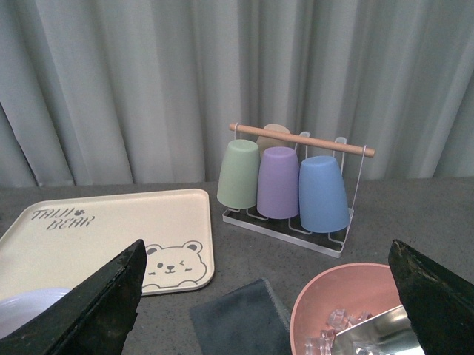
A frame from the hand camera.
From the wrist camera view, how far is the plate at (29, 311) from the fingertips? 423 mm
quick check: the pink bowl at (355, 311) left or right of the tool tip Right
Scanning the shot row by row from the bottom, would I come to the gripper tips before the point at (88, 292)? No
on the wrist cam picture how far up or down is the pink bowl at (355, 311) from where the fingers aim Down: 259 mm
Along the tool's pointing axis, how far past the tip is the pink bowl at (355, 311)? 163 mm
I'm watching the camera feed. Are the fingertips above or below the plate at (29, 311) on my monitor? Above
